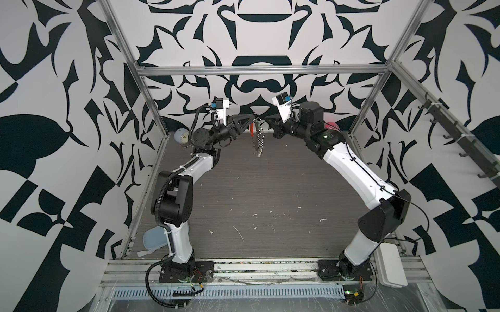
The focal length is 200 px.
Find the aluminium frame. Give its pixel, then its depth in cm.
(141, 71), 95.6 cm
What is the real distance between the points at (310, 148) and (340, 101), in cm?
69.7
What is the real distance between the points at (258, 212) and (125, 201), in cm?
61.6
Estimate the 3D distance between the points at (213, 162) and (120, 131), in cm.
47.3
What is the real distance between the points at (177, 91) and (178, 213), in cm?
76.9
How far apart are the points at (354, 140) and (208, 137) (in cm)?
102.2
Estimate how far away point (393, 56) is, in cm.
90.8
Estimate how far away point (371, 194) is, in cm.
46.7
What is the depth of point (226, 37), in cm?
85.5
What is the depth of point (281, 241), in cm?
83.8
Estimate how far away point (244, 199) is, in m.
0.95
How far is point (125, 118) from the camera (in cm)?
90.3
